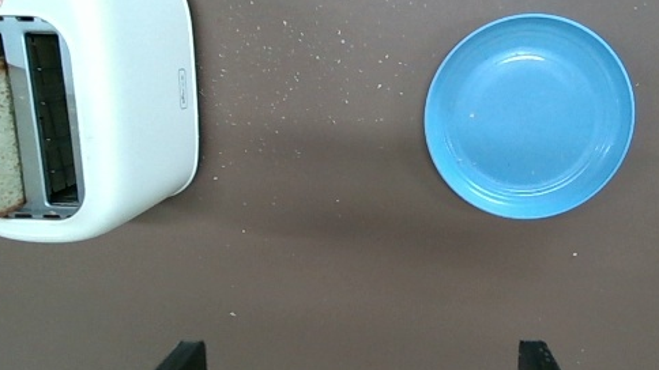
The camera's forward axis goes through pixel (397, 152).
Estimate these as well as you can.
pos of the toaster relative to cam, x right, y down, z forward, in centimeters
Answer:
(-21.6, -8.7, 36.6)
